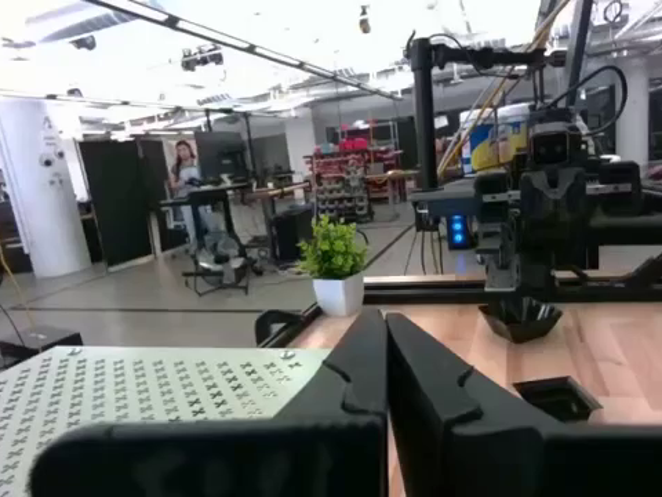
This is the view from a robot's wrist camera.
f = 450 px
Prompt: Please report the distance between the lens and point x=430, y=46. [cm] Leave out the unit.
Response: 100.1

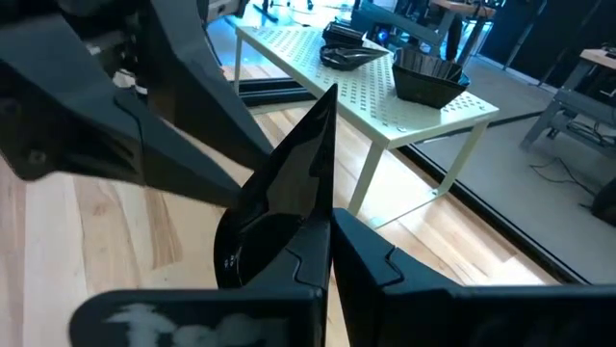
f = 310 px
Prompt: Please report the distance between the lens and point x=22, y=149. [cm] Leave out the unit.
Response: 9.8

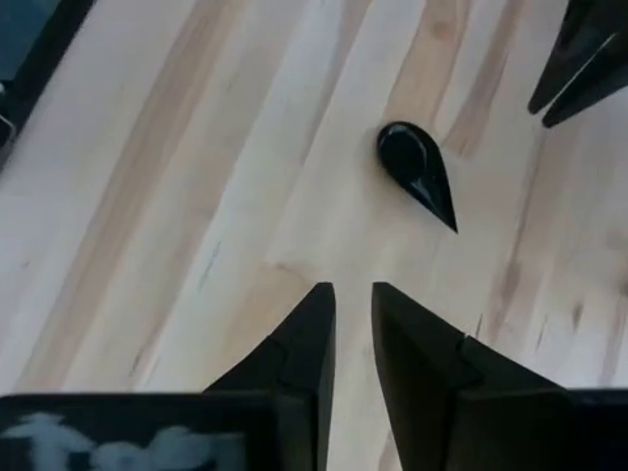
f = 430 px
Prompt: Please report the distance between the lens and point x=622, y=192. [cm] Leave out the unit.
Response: 37.3

